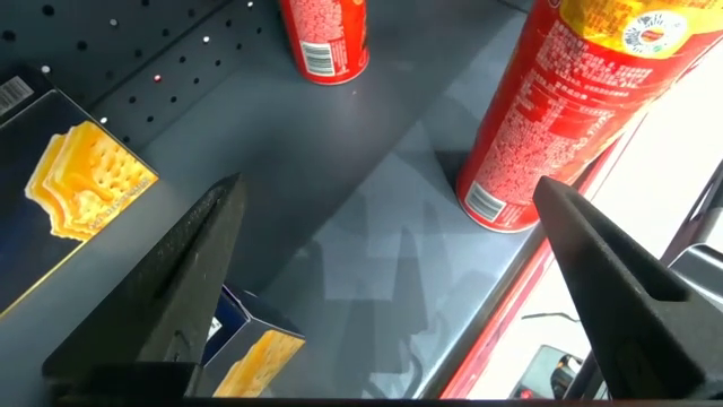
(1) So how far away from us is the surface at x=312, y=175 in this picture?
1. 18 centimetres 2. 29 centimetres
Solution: 2
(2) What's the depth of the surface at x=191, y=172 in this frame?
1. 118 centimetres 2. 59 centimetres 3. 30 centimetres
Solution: 3
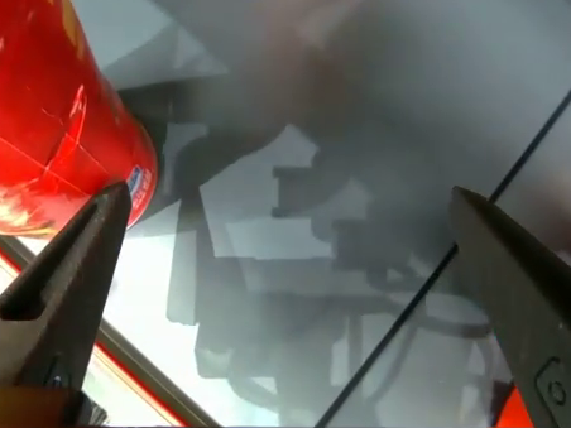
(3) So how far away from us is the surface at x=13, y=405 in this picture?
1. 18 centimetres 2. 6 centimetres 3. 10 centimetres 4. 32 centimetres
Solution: 2
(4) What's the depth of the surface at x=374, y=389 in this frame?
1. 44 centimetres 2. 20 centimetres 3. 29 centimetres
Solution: 2
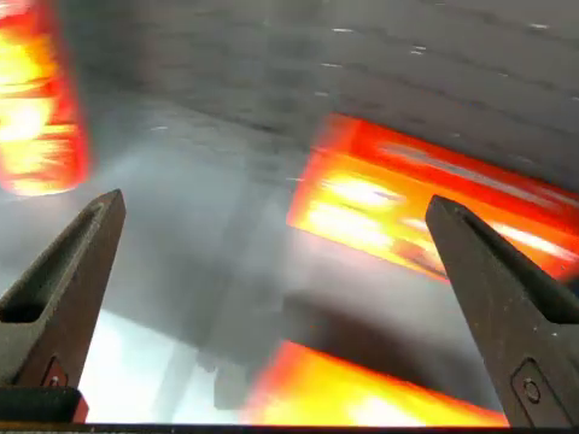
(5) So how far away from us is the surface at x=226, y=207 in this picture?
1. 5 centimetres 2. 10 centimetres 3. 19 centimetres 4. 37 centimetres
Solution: 4
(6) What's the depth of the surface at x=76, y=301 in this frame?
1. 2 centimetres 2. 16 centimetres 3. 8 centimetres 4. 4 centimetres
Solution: 3
